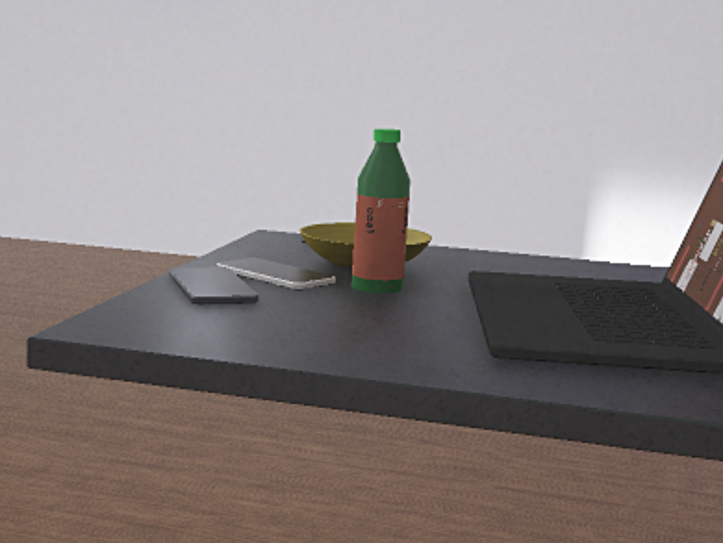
What depth would a depth sensor at the camera report for the bottle at (380, 217)?
118.3 cm
If I'm looking through this camera, how far away is the laptop at (710, 275)?
114.4 cm
Where along the depth axis is pixel (119, 516), counting from the camera?
267.7 cm
the phone at (212, 286) further than 200 cm from cam
True or false?
false
